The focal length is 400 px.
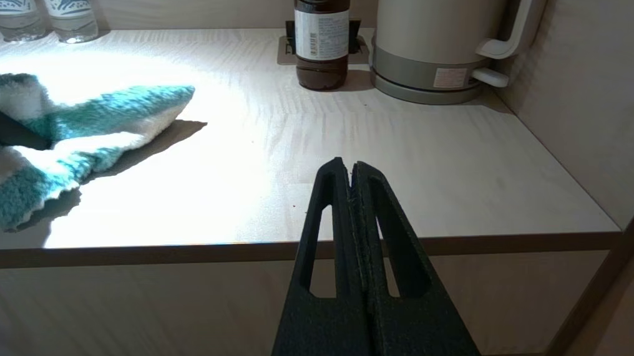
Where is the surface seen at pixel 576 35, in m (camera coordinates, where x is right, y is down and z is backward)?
(0.220, -0.121, -0.339)

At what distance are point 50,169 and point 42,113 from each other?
5.8 cm

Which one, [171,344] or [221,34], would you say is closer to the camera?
[171,344]

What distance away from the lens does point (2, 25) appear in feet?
2.077

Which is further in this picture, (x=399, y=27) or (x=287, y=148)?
(x=399, y=27)

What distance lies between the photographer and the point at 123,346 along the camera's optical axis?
34.7cm

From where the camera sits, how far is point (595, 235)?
0.299 metres

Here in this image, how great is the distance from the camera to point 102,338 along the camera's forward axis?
338mm

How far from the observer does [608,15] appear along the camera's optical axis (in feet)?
1.005

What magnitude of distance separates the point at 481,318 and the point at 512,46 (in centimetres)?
26.1

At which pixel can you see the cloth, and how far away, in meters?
[77,128], 0.356 meters

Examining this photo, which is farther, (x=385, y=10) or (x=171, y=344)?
(x=385, y=10)

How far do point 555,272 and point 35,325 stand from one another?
1.390 ft

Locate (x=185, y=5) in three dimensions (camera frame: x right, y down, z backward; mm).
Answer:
(-219, -288, -679)

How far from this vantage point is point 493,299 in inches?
13.13

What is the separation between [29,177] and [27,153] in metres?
0.029

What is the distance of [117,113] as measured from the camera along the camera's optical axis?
36.6cm

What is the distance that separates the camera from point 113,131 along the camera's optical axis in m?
0.369
